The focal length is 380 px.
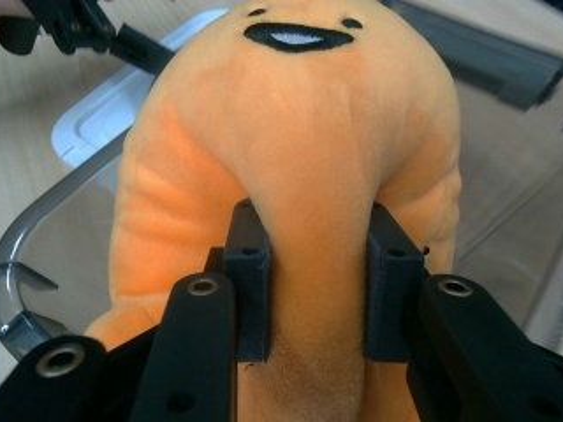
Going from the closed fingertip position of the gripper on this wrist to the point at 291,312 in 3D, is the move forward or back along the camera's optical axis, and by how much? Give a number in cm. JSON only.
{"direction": "back", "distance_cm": 2.8}

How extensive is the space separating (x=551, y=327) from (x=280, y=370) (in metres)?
0.23

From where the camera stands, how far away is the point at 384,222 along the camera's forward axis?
9.1 cm

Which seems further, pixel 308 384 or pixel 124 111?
pixel 124 111

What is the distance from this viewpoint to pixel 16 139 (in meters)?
0.33

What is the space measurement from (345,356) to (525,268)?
233mm

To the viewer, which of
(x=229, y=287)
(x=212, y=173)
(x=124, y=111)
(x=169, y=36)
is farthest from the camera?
(x=169, y=36)

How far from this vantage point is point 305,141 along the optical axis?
8.0 centimetres

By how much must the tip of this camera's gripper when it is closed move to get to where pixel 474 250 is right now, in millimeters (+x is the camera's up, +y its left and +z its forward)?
(-21, -129, 158)

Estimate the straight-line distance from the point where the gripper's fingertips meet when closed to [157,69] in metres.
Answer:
0.20

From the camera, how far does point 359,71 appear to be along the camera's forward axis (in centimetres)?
8.5

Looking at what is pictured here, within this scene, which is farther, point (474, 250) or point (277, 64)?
point (474, 250)

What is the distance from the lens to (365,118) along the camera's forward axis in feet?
0.27

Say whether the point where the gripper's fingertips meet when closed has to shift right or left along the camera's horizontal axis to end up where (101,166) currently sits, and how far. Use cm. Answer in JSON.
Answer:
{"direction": "left", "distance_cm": 7.7}

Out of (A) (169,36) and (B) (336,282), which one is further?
(A) (169,36)

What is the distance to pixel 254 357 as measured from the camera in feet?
0.27

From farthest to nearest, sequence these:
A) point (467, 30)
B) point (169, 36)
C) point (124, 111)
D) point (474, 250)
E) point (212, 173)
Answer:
point (169, 36) → point (124, 111) → point (474, 250) → point (467, 30) → point (212, 173)

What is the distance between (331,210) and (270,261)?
0.056ft

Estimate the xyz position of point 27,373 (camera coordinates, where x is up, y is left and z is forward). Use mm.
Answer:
(-23, 36, 53)

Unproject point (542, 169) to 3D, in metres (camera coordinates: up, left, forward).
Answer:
(0.033, -0.208, 0.309)

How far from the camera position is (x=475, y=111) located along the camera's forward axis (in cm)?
34.4

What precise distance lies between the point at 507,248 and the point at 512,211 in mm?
33

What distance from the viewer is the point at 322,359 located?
0.283 feet

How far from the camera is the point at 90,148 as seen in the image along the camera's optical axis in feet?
1.04

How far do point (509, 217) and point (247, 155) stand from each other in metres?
0.27

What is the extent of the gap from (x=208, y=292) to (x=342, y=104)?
47 millimetres

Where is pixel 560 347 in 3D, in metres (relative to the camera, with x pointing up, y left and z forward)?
(-0.083, -0.169, 0.236)
